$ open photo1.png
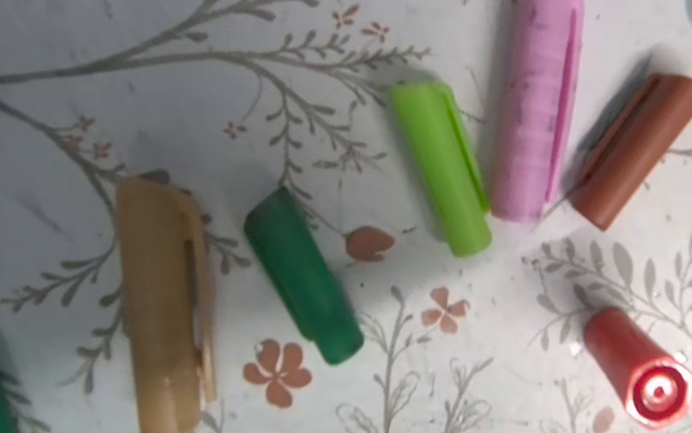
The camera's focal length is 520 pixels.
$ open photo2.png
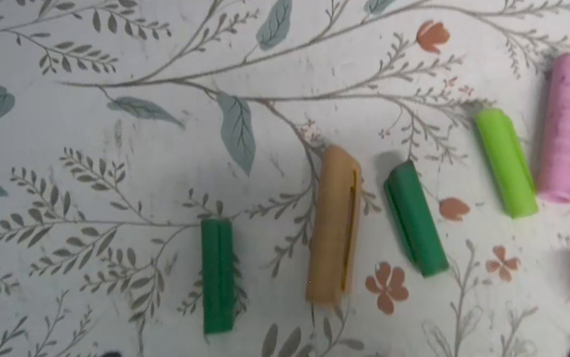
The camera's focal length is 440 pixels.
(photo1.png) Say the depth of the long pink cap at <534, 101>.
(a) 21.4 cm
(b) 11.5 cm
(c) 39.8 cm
b
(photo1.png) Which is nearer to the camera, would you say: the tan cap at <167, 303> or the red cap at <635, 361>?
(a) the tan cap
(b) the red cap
b
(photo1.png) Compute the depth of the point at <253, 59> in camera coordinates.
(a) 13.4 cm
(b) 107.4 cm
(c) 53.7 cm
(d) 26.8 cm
a
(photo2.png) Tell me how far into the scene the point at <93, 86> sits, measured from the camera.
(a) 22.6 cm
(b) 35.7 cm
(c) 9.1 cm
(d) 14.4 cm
a
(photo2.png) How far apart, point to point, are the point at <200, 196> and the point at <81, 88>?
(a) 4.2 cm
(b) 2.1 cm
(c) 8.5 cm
c
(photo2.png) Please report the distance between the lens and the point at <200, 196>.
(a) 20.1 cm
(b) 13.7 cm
a
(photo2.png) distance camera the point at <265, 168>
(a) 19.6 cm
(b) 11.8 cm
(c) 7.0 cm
a
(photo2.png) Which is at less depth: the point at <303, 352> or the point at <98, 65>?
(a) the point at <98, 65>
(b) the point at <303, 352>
b
